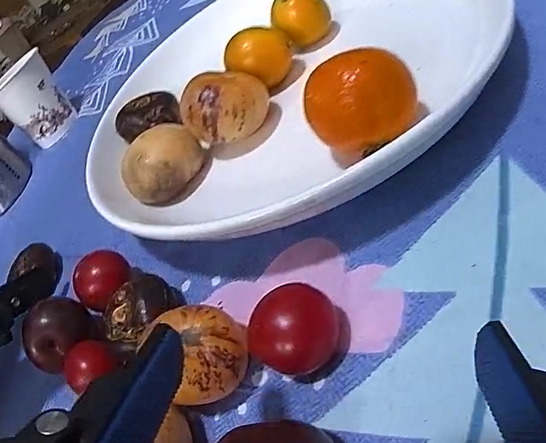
<question>Depth estimate for the point at 250,7, please.
(a) 33 cm
(b) 55 cm</question>
<answer>(a)</answer>
<question>I want to know how far the point at 483,287 is from the camera.
(a) 14 cm
(b) 30 cm</question>
<answer>(a)</answer>
<question>What's the 3D distance the point at 466,22 to the point at 340,211?
(a) 7 cm
(b) 12 cm</question>
<answer>(b)</answer>
<question>How much depth separates the point at 466,22 from the point at 124,248?
(a) 3 cm
(b) 5 cm</question>
<answer>(b)</answer>
